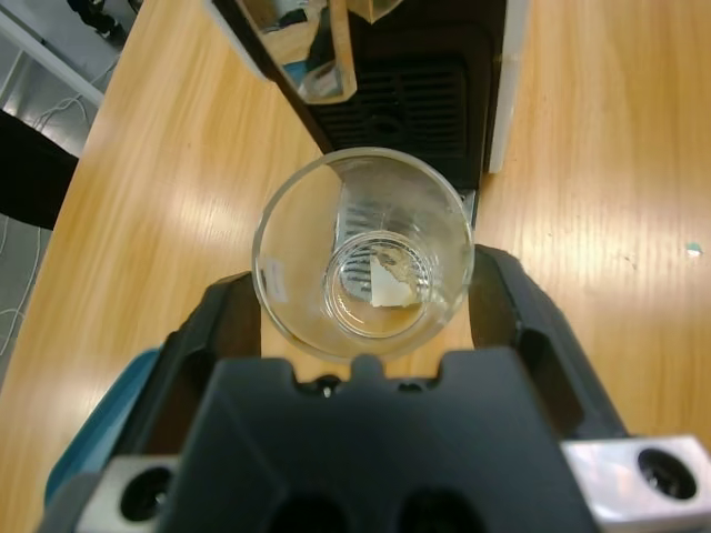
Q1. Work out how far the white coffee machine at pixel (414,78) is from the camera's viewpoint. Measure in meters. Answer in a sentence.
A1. The white coffee machine at pixel (414,78) has a depth from the camera of 0.119 metres.

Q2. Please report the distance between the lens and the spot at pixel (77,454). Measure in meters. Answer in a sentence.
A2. Along the camera's viewing axis, the spot at pixel (77,454) is 0.252 metres out.

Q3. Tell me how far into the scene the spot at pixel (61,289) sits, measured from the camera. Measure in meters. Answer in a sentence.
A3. The z-distance from the camera to the spot at pixel (61,289) is 0.307 metres.

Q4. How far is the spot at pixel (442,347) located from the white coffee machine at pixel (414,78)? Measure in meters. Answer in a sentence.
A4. The distance separating the spot at pixel (442,347) and the white coffee machine at pixel (414,78) is roughly 0.139 metres.

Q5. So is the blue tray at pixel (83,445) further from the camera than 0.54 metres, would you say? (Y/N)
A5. N

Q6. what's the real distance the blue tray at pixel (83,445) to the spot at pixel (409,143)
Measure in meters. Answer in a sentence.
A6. The spot at pixel (409,143) lies at a distance from the blue tray at pixel (83,445) of about 0.322 metres.

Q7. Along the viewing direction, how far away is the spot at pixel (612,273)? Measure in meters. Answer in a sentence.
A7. The distance between the lens and the spot at pixel (612,273) is 0.184 metres.

